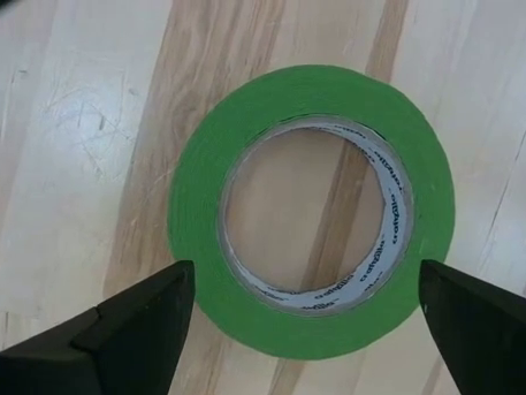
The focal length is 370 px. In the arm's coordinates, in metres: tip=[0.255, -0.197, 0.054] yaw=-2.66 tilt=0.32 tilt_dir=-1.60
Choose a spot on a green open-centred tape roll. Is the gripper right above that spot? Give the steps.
Green open-centred tape roll: at (314, 324)
Spot straight below the gripper: (275, 243)
Offset right in the picture: about 0.018 m
Offset up in the picture: about -0.040 m
Picture right, in the arm's axes = (cos(yaw), sin(yaw)) = (cos(-2.66), sin(-2.66)) = (-0.886, -0.463)
Picture up, in the arm's axes = (-sin(yaw), cos(yaw)) = (0.463, -0.886)
Move = offset right * picture right + offset up * picture up = 0.018 * (-0.886, -0.463) + (-0.040) * (0.463, -0.886) = (-0.034, 0.027) m
Goal = tip + move = (0.255, -0.197) + (-0.034, 0.027) = (0.221, -0.170) m
Distance to move = sqrt((-0.034)^2 + 0.027^2) = 0.043 m
Lined up (within 0.02 m)? 0.043 >= 0.02, so no
